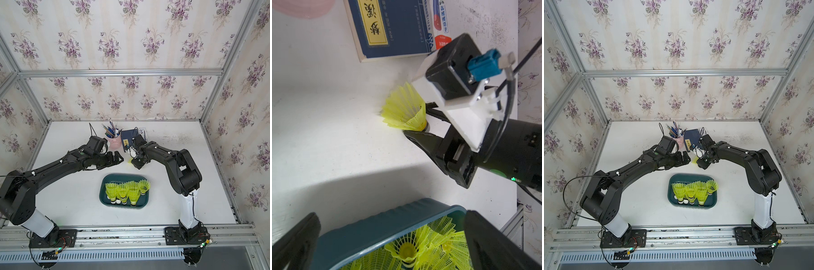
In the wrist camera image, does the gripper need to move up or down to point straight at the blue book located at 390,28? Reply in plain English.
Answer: Up.
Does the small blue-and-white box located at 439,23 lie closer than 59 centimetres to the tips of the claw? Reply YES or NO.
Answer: YES
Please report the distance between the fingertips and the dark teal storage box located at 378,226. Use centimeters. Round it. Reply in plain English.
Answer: Approximately 9 centimetres.
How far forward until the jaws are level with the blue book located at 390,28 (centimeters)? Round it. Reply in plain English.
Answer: Approx. 18 centimetres.
